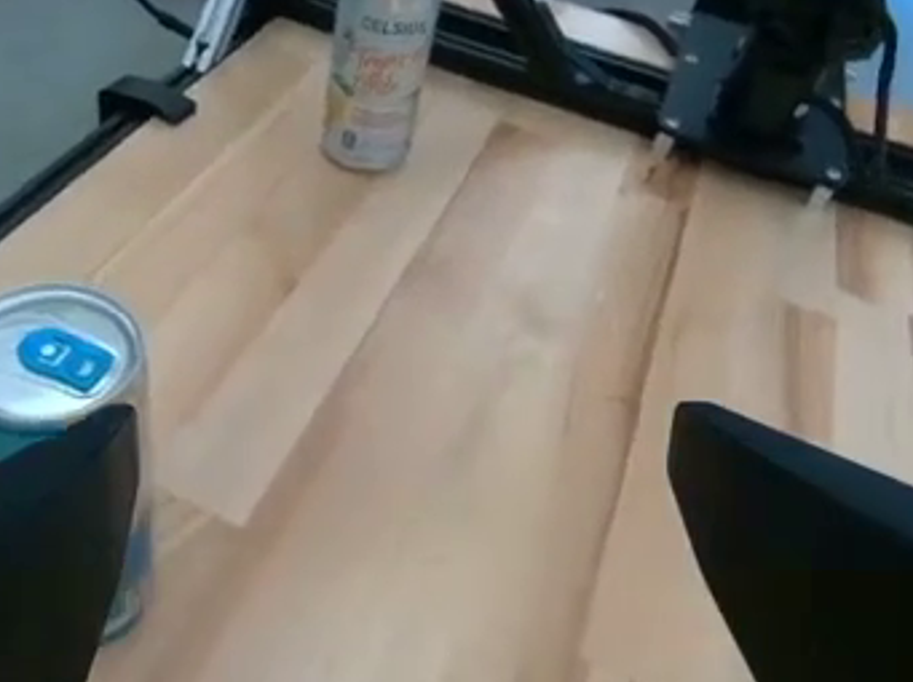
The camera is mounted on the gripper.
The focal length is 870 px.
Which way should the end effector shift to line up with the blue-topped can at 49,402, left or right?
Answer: left
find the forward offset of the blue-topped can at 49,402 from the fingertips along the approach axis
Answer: about 11 centimetres
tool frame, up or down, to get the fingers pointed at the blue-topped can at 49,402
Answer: down
